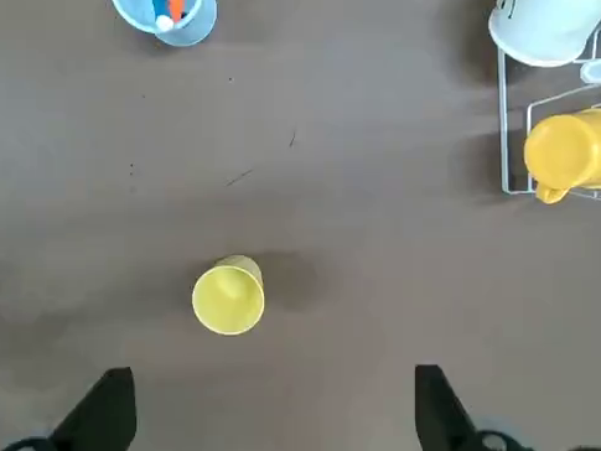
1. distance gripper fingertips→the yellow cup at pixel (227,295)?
Approx. 42.4cm
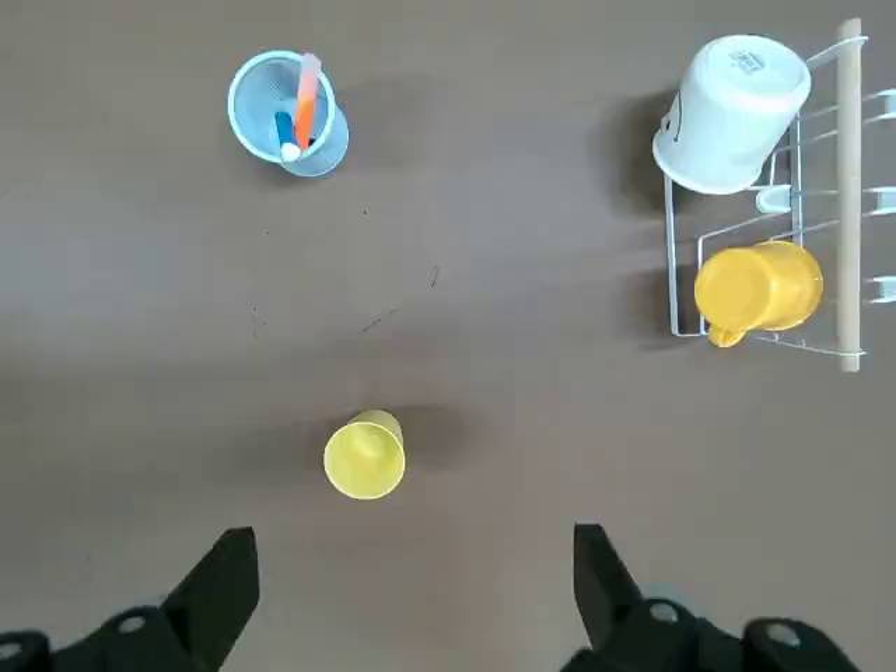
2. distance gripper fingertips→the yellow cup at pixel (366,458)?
Approx. 42.6cm
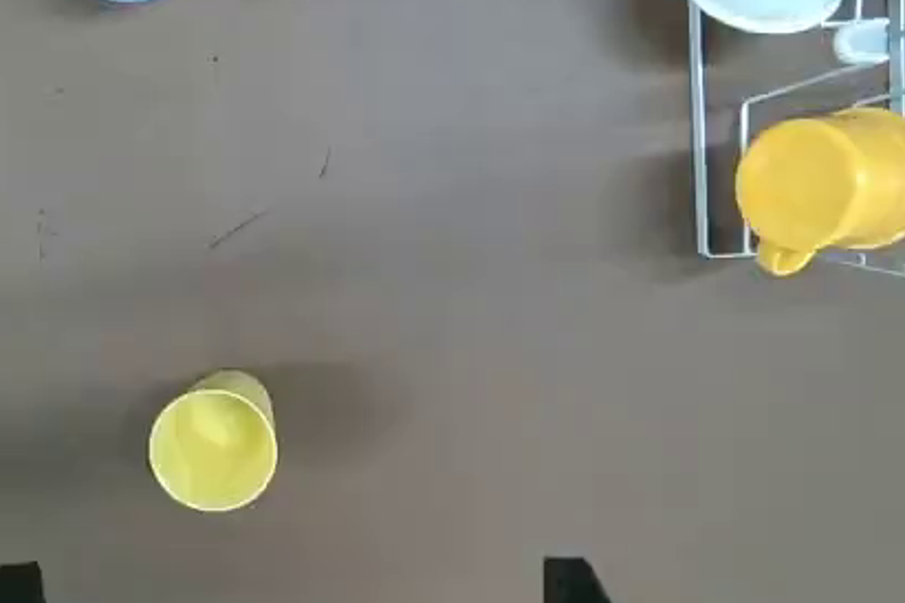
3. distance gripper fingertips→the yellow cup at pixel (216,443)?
Approx. 42.6cm
